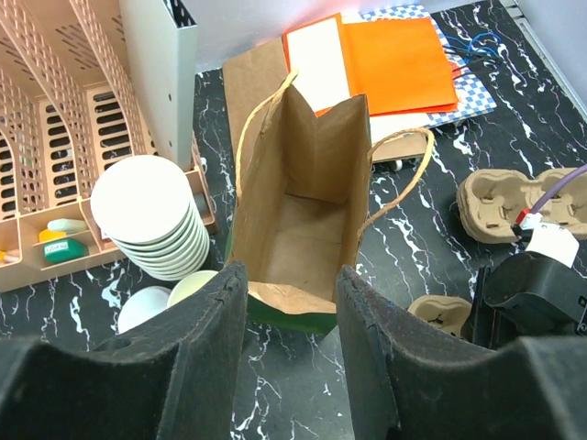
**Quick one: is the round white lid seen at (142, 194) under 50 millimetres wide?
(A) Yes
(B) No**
B

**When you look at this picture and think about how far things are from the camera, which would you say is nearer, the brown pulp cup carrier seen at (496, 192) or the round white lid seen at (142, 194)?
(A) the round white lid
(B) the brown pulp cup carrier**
A

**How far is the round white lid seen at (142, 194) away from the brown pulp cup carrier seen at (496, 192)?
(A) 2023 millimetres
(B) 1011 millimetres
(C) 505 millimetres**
C

